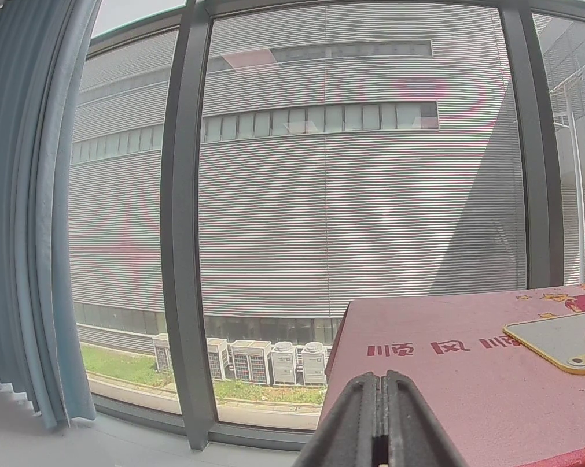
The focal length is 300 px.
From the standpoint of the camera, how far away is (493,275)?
0.198 m

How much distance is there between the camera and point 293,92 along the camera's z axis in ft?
0.763

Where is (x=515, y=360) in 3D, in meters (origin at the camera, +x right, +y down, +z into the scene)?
(0.050, 0.031, 0.054)

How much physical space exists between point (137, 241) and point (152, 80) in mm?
146

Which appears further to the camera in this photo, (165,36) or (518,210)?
(165,36)

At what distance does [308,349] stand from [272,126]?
181 millimetres

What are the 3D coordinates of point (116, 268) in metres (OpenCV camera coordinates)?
(-0.167, 0.033, 0.275)

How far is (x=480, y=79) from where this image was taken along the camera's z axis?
0.194 m

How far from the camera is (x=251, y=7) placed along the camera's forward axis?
234 mm

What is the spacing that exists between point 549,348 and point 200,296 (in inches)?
9.54

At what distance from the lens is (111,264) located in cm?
27.7

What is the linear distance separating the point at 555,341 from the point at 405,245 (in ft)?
0.528

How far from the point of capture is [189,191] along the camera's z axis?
242mm

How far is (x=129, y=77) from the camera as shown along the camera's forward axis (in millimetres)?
267

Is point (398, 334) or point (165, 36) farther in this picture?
point (165, 36)

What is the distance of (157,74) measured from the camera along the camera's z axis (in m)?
0.258

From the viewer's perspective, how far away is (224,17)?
0.801 feet

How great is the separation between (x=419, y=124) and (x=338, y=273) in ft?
0.432

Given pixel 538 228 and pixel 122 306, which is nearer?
pixel 538 228

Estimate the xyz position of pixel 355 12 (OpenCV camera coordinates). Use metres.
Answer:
(0.044, -0.188, 0.216)

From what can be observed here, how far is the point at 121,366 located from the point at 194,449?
4.35 inches
